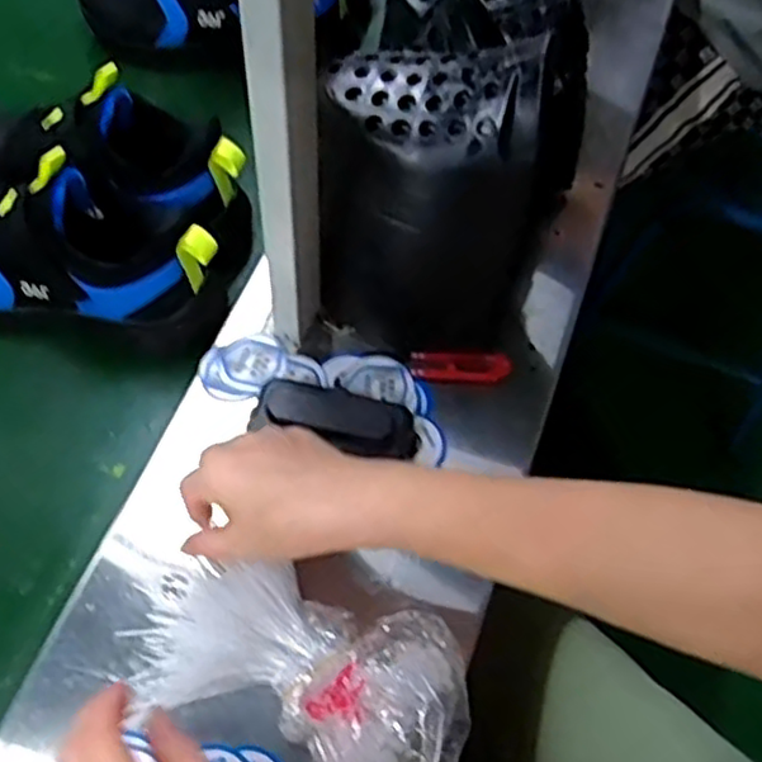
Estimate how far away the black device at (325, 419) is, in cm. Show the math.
Edge pixels: (257, 400), (419, 440)
Real size ~ 11.1 cm
Apparent size = sqrt((419 - 257)**2 + (440 - 400)**2) = 167 px
Focal length ~ 810 px
Distance = focal length * real size / apparent size = 810 * 11.1 / 167 = 53.8 cm
